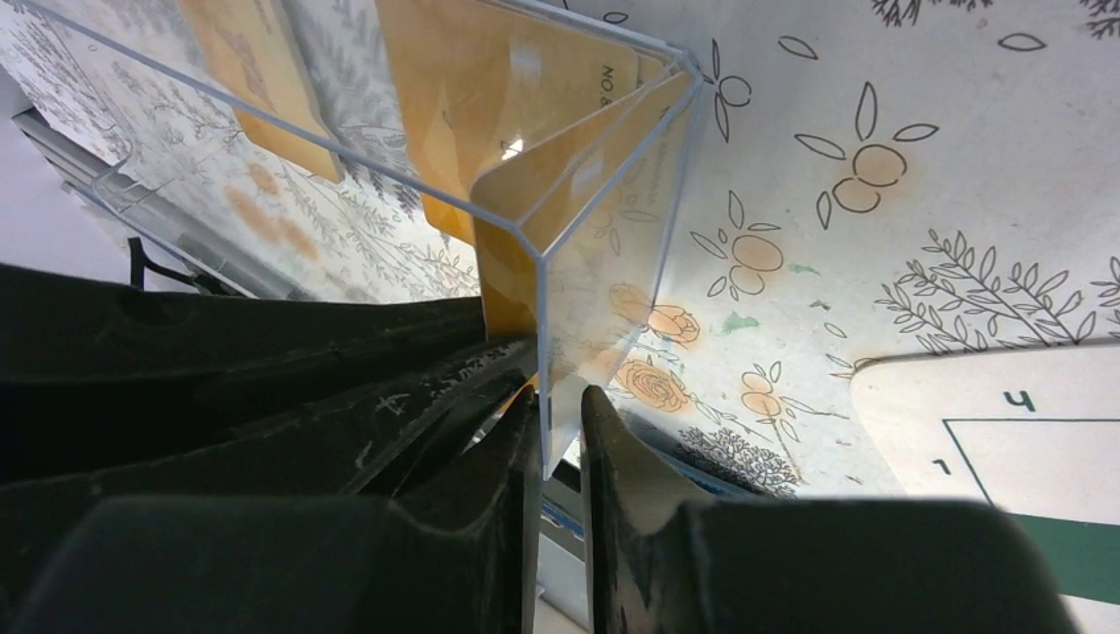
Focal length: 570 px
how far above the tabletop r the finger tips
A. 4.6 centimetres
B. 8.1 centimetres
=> A. 4.6 centimetres
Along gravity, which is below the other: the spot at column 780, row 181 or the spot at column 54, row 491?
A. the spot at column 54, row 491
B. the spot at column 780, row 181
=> B. the spot at column 780, row 181
